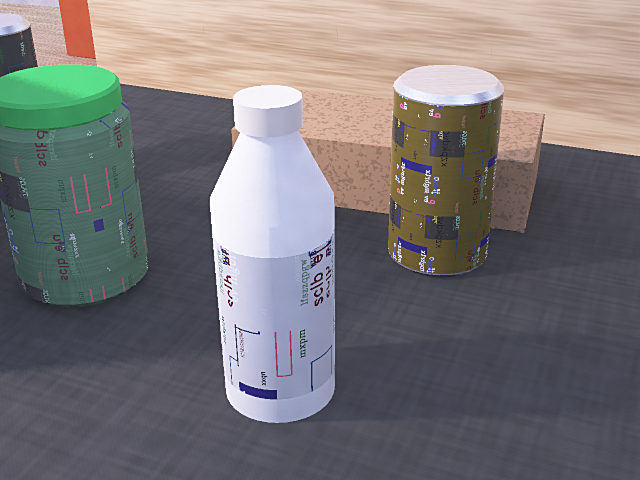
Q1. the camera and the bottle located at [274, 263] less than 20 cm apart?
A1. No.

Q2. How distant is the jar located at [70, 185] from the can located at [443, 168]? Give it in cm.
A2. 21.5 cm.

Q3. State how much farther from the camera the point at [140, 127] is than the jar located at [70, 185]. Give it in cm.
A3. 30.6 cm.

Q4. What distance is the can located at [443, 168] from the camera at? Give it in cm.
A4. 48.8 cm.

